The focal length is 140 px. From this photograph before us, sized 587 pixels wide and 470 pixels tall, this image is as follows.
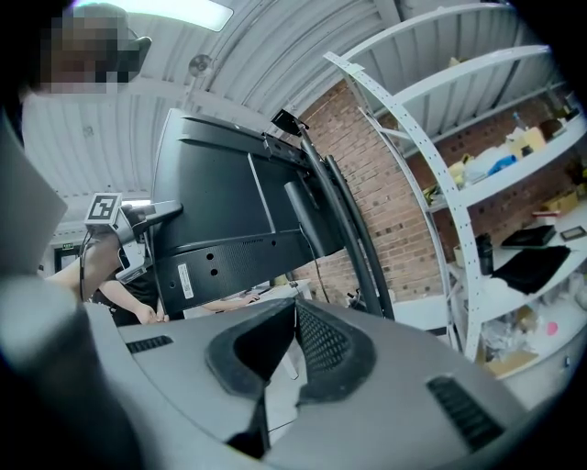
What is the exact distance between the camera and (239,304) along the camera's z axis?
107.3cm

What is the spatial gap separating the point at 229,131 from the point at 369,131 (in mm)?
1099

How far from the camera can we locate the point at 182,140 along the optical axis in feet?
0.955

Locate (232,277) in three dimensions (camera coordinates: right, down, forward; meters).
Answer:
(-0.124, 0.091, 0.259)

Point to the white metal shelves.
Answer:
(431, 175)

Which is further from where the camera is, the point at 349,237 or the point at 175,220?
the point at 349,237

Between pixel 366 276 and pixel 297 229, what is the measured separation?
0.972 feet

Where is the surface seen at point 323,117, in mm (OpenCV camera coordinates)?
(298, -1172, 1164)

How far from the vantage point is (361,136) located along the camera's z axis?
968mm

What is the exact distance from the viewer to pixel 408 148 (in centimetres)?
68.5

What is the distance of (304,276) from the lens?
5.068 ft

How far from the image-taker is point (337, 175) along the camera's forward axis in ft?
2.212

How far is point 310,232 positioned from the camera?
0.466 meters

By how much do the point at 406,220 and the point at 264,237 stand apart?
103.1 centimetres

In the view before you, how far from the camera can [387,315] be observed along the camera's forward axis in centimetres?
56.3

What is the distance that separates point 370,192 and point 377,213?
17.9cm

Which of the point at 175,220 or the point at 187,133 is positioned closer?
the point at 175,220

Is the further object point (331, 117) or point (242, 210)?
point (331, 117)
